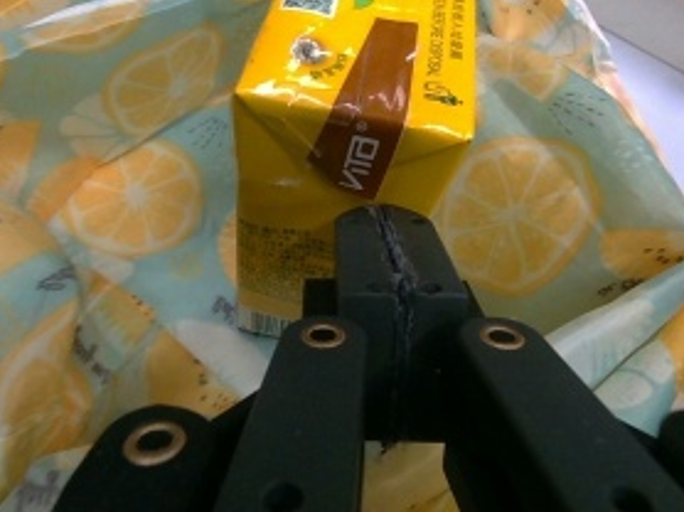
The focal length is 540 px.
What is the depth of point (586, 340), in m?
0.107
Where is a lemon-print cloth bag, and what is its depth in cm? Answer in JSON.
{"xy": [23, 148], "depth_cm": 17.1}
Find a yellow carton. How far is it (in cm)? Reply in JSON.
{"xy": [355, 99], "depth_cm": 9.1}
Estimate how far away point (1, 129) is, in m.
0.163
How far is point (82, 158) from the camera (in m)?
0.189
